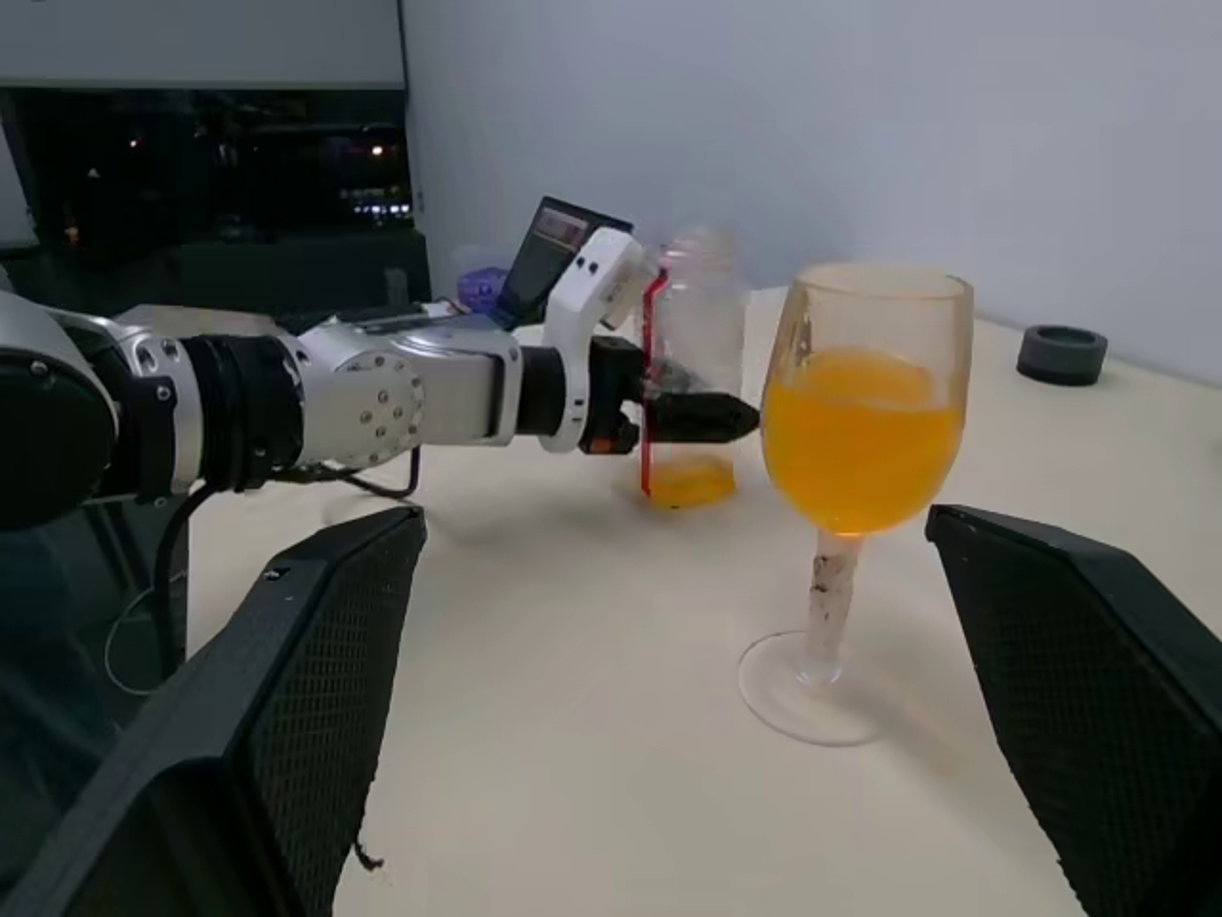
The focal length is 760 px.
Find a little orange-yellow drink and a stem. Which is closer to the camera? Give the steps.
Little orange-yellow drink: at (860, 434), depth: about 23.7 cm
Stem: at (837, 553), depth: about 27.5 cm
Depths: 23.7 < 27.5
Answer: little orange-yellow drink
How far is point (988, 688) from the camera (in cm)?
9.1
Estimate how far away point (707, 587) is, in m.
0.377
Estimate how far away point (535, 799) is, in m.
0.269
